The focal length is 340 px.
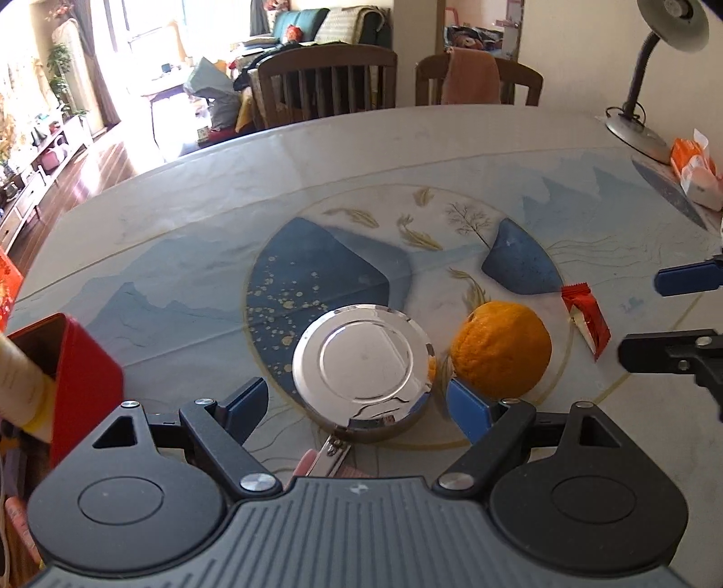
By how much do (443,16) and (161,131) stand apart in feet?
8.546

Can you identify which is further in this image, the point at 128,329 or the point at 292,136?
the point at 292,136

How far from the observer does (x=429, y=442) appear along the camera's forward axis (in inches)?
6.66

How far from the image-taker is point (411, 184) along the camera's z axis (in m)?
0.323

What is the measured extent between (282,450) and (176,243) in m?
0.217

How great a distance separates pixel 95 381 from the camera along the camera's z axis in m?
0.156

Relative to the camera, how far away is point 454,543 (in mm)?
40

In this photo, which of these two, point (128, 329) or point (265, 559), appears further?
point (128, 329)

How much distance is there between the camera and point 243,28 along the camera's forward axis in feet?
10.078

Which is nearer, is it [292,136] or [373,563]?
[373,563]

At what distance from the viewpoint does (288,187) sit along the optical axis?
0.327m

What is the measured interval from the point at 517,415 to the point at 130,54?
4.896 metres

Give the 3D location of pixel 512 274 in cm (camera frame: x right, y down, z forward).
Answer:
(12.1, -2.3, 24.4)

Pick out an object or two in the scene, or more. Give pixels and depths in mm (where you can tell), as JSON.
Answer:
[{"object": "desk lamp", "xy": [637, 77]}, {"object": "round silver tin", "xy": [362, 364], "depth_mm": 174}, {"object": "red box", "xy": [86, 376], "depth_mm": 148}, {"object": "yellow-white bottle", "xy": [21, 385]}, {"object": "orange", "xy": [502, 355], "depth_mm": 151}]

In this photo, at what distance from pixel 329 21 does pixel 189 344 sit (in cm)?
241.9

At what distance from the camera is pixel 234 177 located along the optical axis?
350 millimetres

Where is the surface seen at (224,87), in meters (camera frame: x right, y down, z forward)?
(-0.874, -1.424, 1.792)

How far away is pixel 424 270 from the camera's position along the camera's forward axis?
0.249 metres
